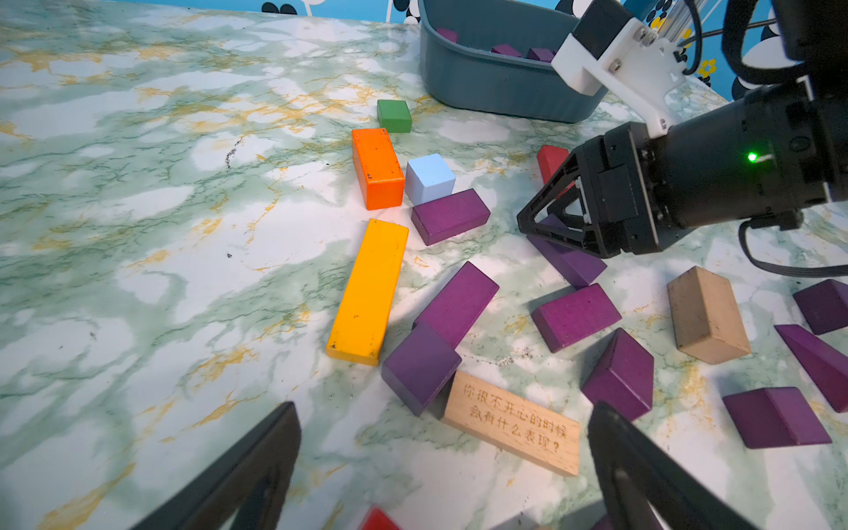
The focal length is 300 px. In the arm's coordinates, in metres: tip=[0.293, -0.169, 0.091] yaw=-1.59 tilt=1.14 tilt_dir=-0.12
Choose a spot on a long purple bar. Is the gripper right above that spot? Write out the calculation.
Long purple bar: at (448, 216)
Going straight down, the gripper lands at: (407, 448)
Error right in the image ≈ 0.021 m
Error up in the image ≈ 0.146 m
Image right, in the arm's axes = (cos(yaw), sin(yaw)) = (cos(-1.59), sin(-1.59)) = (-0.019, -1.000)
Image up, in the arm's axes = (-sin(yaw), cos(yaw)) = (1.000, -0.019)
Move = error right × image right + error up × image up = 0.021 × (-0.019, -1.000) + 0.146 × (1.000, -0.019) = (0.146, -0.024) m
Goal = tip + move = (0.293, -0.169) + (0.146, -0.024) = (0.439, -0.193) m
Distance to move = √(0.146² + (-0.024)²) = 0.148 m
Lined up (within 0.02 m)? 0.148 ≥ 0.02, so no
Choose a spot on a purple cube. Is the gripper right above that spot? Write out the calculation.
Purple cube: at (422, 363)
Going straight down, the gripper lands at: (407, 448)
Error right in the image ≈ 0.002 m
Error up in the image ≈ 0.033 m
Image right, in the arm's axes = (cos(yaw), sin(yaw)) = (cos(-1.59), sin(-1.59)) = (-0.019, -1.000)
Image up, in the arm's axes = (-sin(yaw), cos(yaw)) = (1.000, -0.019)
Move = error right × image right + error up × image up = 0.002 × (-0.019, -1.000) + 0.033 × (1.000, -0.019) = (0.033, -0.003) m
Goal = tip + move = (0.293, -0.169) + (0.033, -0.003) = (0.326, -0.172) m
Distance to move = √(0.033² + (-0.003)²) = 0.033 m
Lined up (within 0.02 m)? 0.033 ≥ 0.02, so no
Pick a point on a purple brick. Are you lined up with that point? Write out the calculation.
Purple brick: at (775, 420)
Going straight down, the gripper lands at: (407, 448)
Error right in the image ≈ 0.223 m
Error up in the image ≈ 0.014 m
Image right, in the arm's axes = (cos(yaw), sin(yaw)) = (cos(-1.59), sin(-1.59)) = (-0.019, -1.000)
Image up, in the arm's axes = (-sin(yaw), cos(yaw)) = (1.000, -0.019)
Move = error right × image right + error up × image up = 0.223 × (-0.019, -1.000) + 0.014 × (1.000, -0.019) = (0.010, -0.223) m
Goal = tip + move = (0.293, -0.169) + (0.010, -0.223) = (0.303, -0.392) m
Distance to move = √(0.010² + (-0.223)²) = 0.223 m
Lined up (within 0.02 m)? 0.223 ≥ 0.02, so no
